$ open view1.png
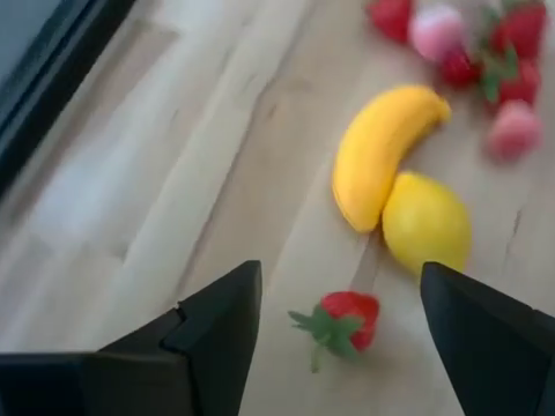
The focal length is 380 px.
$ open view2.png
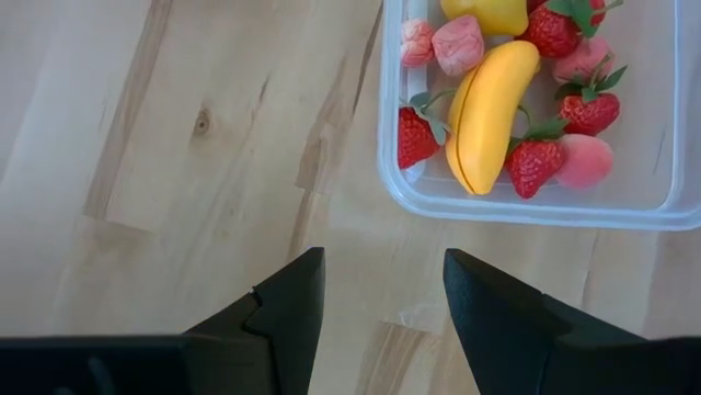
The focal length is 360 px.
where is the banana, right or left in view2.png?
Right
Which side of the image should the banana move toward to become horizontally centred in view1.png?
Left
